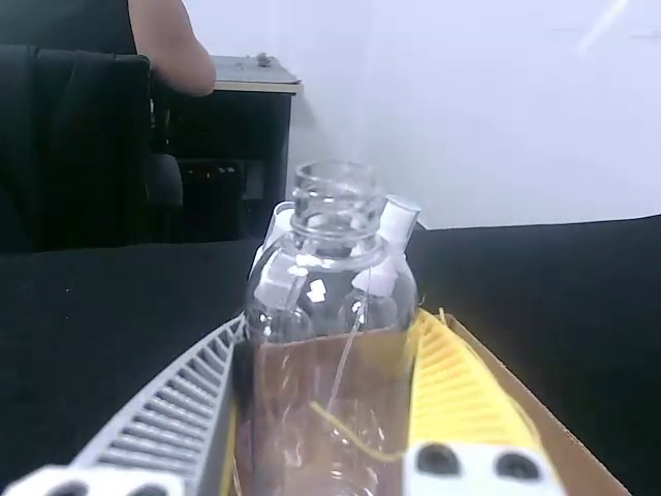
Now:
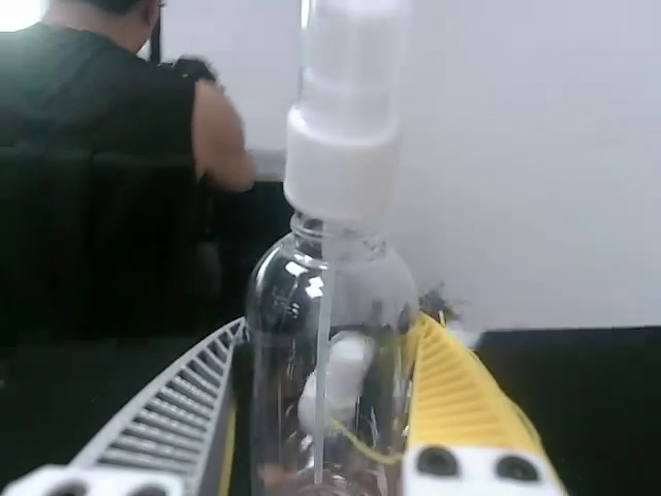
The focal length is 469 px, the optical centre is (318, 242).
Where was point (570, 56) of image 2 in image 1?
out of view
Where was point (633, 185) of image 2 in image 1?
[592, 81]
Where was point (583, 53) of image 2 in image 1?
out of view
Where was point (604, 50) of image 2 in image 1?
out of view
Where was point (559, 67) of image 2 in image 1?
out of view
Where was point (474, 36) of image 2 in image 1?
out of view
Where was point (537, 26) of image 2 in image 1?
out of view
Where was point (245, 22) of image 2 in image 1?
out of view
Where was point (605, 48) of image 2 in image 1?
out of view
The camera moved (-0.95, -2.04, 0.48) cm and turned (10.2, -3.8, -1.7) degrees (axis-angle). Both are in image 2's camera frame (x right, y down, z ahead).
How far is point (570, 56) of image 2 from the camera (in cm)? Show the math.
Same point in image 1: out of view, so can't triangulate
Estimated depth: about 92.6 cm
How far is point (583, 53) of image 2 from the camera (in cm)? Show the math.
Same point in image 1: out of view, so can't triangulate
Estimated depth: about 90.8 cm
